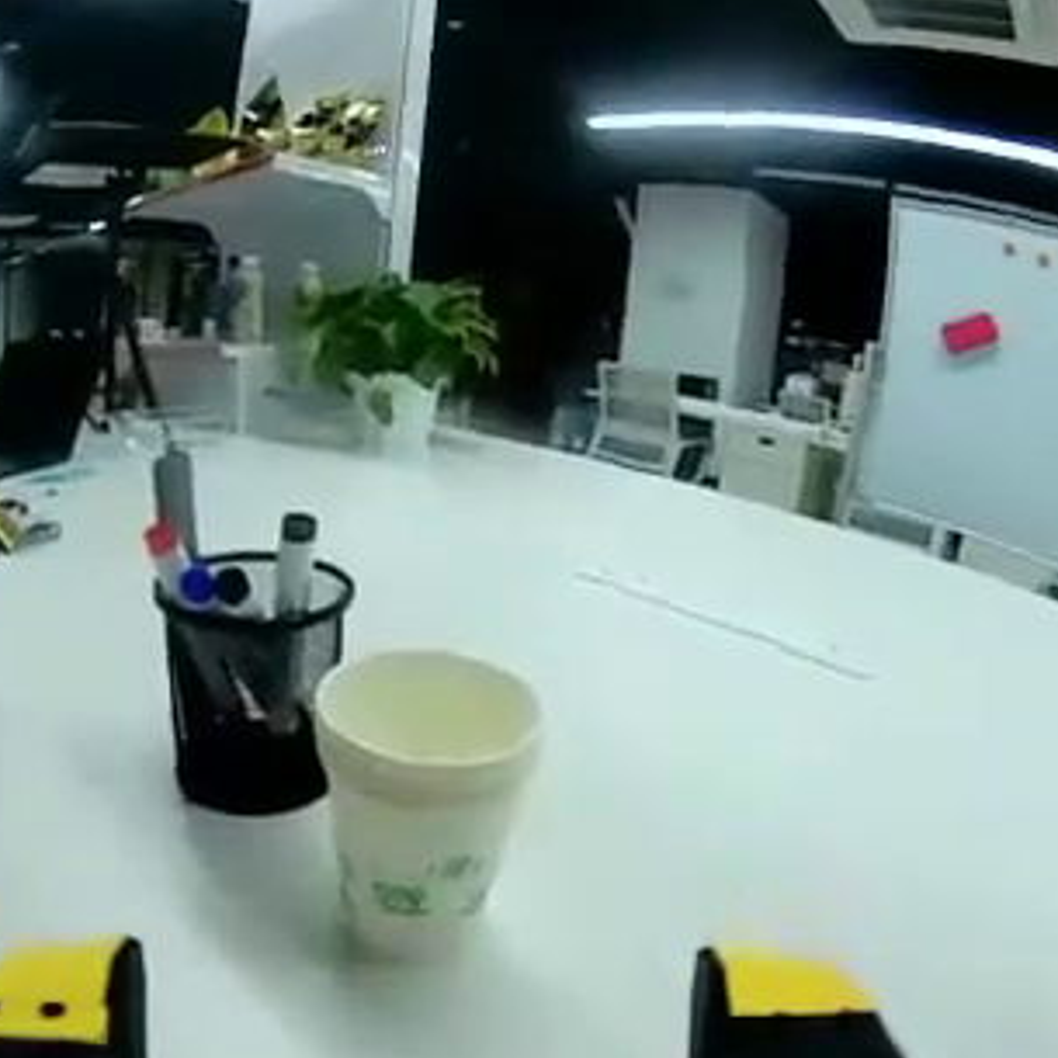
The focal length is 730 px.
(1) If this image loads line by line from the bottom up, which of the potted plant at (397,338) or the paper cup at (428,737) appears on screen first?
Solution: The paper cup.
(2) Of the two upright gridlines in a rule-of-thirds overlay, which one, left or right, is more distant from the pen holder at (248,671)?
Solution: Right.
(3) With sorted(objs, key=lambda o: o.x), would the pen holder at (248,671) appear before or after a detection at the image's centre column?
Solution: Before.
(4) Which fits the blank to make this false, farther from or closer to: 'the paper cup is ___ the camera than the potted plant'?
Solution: Farther from.
